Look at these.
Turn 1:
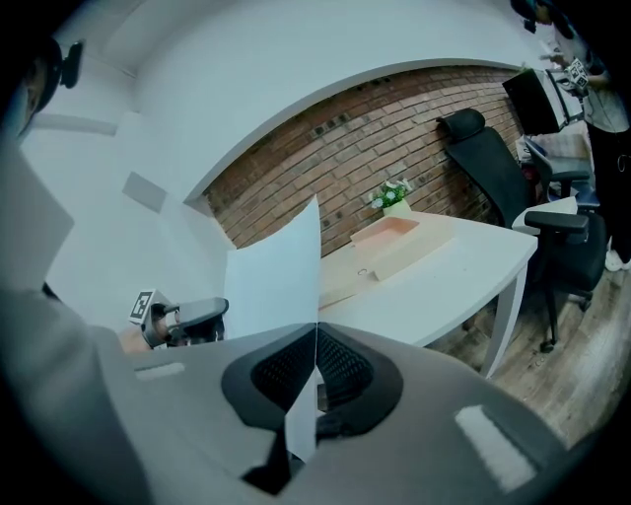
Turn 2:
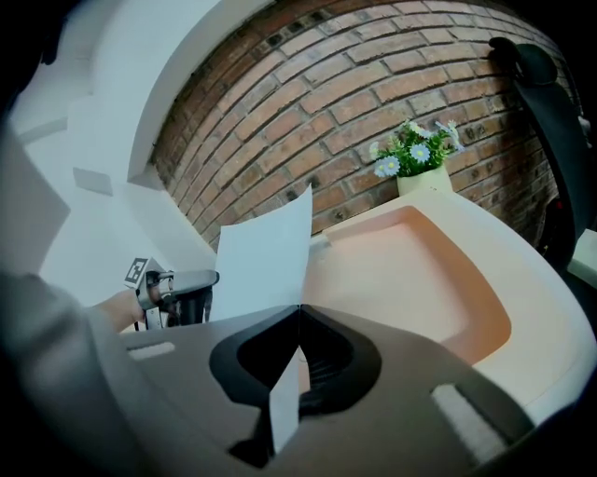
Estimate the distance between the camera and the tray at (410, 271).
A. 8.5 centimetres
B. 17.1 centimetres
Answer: B. 17.1 centimetres
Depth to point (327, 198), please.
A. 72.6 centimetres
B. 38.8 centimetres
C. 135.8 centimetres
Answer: B. 38.8 centimetres
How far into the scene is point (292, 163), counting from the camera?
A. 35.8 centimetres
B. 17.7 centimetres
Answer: A. 35.8 centimetres
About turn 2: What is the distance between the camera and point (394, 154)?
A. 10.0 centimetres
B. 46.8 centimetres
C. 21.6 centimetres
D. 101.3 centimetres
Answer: C. 21.6 centimetres
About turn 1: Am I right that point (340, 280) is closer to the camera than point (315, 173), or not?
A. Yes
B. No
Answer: A. Yes
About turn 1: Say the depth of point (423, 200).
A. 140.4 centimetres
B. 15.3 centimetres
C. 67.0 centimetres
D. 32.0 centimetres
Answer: C. 67.0 centimetres
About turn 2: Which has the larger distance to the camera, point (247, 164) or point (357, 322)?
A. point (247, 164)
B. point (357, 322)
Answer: A. point (247, 164)
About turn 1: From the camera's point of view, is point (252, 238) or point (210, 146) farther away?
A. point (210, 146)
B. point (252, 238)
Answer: B. point (252, 238)
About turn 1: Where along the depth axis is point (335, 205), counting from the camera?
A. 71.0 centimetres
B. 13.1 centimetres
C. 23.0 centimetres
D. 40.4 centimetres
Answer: A. 71.0 centimetres
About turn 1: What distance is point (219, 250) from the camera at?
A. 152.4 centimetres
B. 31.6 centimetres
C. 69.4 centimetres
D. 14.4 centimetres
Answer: C. 69.4 centimetres
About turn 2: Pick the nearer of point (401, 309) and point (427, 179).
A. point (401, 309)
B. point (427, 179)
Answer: A. point (401, 309)
